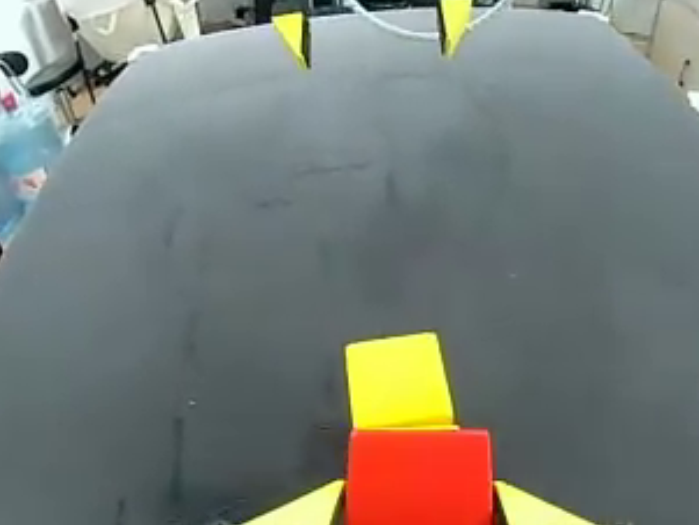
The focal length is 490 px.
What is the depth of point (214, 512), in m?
0.20
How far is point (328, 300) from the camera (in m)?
0.28
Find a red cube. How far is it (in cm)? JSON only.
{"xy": [419, 495], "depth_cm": 9.4}
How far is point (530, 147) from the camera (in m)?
0.38
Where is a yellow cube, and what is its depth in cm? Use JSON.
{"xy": [398, 375], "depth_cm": 15.3}
